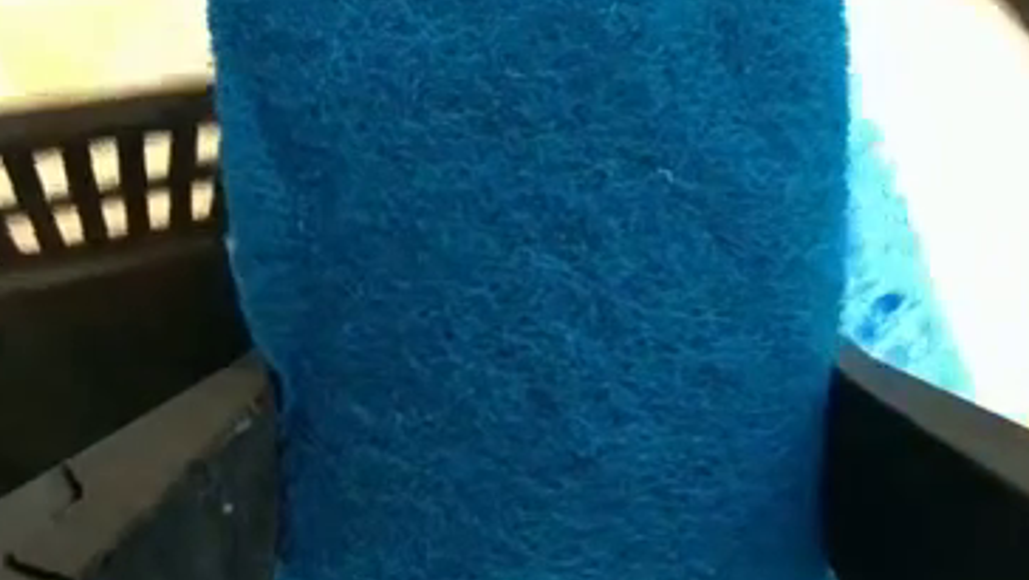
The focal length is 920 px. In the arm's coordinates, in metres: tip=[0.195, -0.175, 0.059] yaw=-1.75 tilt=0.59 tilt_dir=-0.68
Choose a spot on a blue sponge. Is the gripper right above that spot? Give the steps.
Blue sponge: pixel (521, 273)
Spot straight below the gripper: (560, 397)
Offset right in the image ≈ -0.014 m
Offset up in the image ≈ 0.011 m
Image right, in the arm's axes = (cos(yaw), sin(yaw)) = (cos(-1.75), sin(-1.75)) = (-0.178, -0.984)
Image up, in the arm's axes = (-sin(yaw), cos(yaw)) = (0.984, -0.178)
Move = offset right × image right + offset up × image up = -0.014 × (-0.178, -0.984) + 0.011 × (0.984, -0.178) = (0.013, 0.012) m
New position = tip + move = (0.195, -0.175) + (0.013, 0.012) = (0.208, -0.163) m
Distance to move = √(0.013² + 0.012²) = 0.018 m
Lined up (within 0.02 m)? 0.018 < 0.02, so yes
